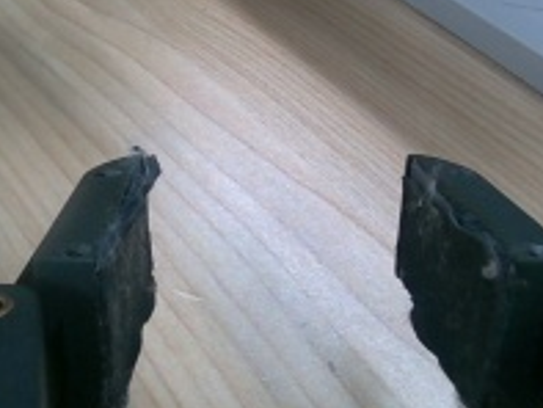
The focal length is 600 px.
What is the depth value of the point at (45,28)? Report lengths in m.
0.206
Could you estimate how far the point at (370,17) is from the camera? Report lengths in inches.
7.9
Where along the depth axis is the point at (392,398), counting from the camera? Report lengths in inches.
5.7
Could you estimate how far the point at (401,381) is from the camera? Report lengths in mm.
145
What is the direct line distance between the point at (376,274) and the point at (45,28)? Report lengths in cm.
14.2
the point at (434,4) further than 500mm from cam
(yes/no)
no
